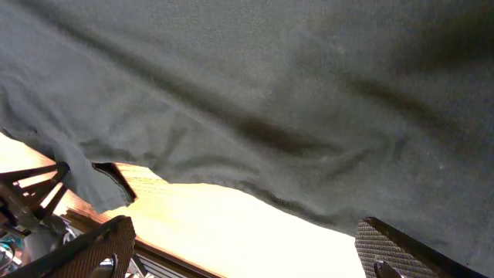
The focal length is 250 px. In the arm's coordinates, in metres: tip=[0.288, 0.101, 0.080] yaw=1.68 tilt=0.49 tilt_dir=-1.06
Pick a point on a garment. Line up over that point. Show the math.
Garment: pixel (309, 103)
Going straight down, the gripper lands at: (307, 120)
Gap right in the picture: about 0.000 m
Gap up in the picture: about 0.012 m
Picture right, in the arm's axes = (cos(yaw), sin(yaw)) = (cos(1.68), sin(1.68)) = (-0.109, 0.994)
Picture up, in the arm's axes = (-sin(yaw), cos(yaw)) = (-0.994, -0.109)
Move = gap right * picture right + gap up * picture up = 0.000 * (-0.109, 0.994) + 0.012 * (-0.994, -0.109) = (-0.012, -0.001) m
Target = tip + move = (0.288, 0.101) + (-0.012, -0.001) = (0.276, 0.100) m
Length of the move = sqrt((-0.012)^2 + (-0.001)^2) = 0.012 m
Lined up already (within 0.02 m)? 0.012 < 0.02, so yes
